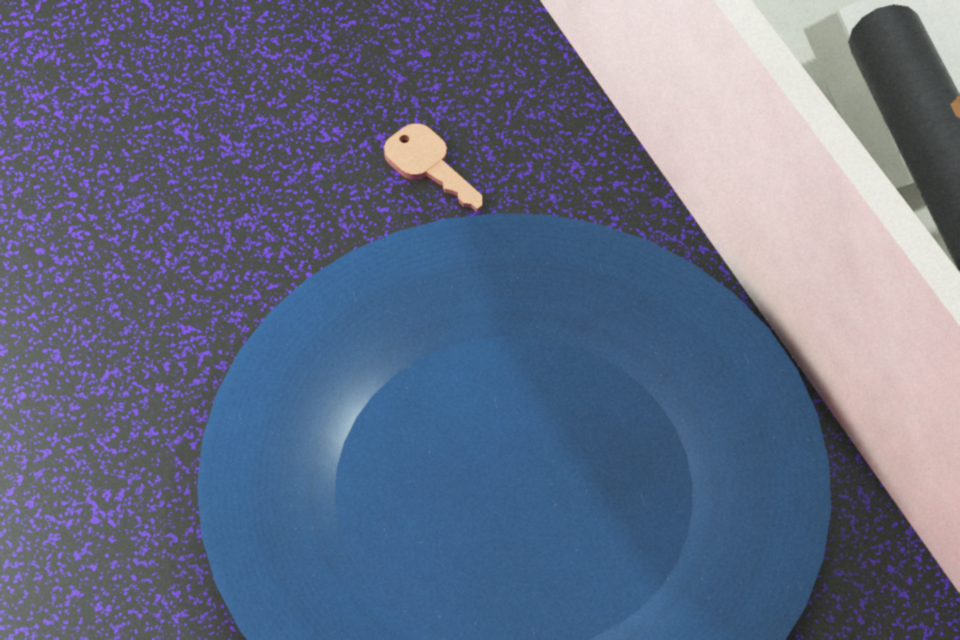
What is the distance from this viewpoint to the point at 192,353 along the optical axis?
0.890 m

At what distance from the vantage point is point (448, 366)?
2.897 ft

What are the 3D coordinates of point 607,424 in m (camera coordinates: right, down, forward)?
(0.045, 0.037, 0.871)

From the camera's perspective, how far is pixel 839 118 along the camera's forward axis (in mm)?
798

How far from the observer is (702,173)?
897mm

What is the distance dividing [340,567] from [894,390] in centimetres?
19.4

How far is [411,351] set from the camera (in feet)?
2.902

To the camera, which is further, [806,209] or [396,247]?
[396,247]

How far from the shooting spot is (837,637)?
0.833 meters

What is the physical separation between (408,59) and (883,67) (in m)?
0.196

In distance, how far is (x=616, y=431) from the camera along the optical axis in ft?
2.853

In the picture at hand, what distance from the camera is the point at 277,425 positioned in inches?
33.92

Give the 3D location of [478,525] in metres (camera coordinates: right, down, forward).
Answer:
(-0.001, 0.070, 0.850)

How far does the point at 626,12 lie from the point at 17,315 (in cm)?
24.5

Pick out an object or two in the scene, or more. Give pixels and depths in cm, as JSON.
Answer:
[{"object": "key", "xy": [428, 162], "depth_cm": 93.0}]

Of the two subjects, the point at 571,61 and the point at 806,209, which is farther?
the point at 571,61

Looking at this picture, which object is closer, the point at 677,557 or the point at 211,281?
the point at 677,557

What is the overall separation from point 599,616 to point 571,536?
31 millimetres
